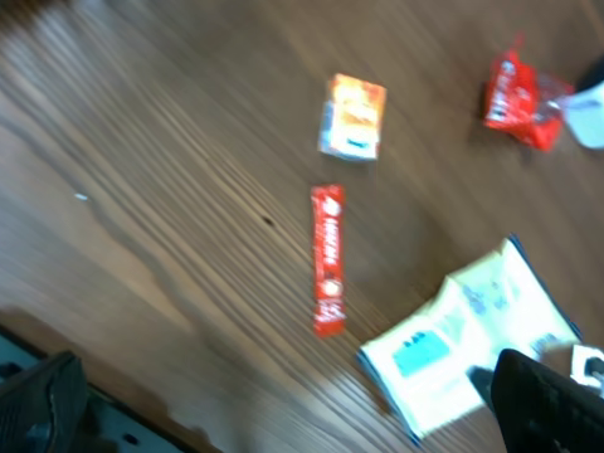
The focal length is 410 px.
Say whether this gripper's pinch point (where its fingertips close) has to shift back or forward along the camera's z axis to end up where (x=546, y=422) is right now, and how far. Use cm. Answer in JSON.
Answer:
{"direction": "back", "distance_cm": 1.8}

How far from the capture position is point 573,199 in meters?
0.571

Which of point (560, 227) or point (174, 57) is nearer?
point (174, 57)

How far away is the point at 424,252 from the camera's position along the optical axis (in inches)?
18.86

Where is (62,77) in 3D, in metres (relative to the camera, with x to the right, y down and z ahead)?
(-0.195, -0.122, 0.324)

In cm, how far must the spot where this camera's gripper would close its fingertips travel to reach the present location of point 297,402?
36.8

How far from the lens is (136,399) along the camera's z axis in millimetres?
367

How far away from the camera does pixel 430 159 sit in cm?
47.2

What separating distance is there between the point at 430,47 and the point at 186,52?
271 mm

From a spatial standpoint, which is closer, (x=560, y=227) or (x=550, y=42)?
(x=550, y=42)

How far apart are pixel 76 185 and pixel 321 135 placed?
0.231 m

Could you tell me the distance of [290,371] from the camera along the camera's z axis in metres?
0.424

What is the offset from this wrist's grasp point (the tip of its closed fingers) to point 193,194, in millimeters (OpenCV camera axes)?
(-96, -63, 277)

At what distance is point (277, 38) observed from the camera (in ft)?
1.284

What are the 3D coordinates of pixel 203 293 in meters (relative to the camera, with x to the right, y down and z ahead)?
(-0.093, 0.064, 0.383)

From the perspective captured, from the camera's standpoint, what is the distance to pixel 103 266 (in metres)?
0.347

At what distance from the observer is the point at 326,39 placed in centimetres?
41.1

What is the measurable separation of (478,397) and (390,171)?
0.260 m

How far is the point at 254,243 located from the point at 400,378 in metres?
0.215

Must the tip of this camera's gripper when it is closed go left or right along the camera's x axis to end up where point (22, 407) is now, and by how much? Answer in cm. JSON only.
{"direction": "left", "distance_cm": 4.7}

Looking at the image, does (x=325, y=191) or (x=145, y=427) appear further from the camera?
(x=325, y=191)

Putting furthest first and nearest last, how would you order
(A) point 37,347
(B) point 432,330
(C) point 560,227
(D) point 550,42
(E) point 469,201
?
(C) point 560,227 → (D) point 550,42 → (E) point 469,201 → (B) point 432,330 → (A) point 37,347

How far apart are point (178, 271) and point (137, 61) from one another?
0.187 metres

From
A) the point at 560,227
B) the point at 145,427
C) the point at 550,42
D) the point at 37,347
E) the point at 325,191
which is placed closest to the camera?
the point at 37,347

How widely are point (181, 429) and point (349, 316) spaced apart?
20.2 cm

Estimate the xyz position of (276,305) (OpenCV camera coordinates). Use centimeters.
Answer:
(-2.6, 7.9, 41.2)

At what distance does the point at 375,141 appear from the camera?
40.7 cm
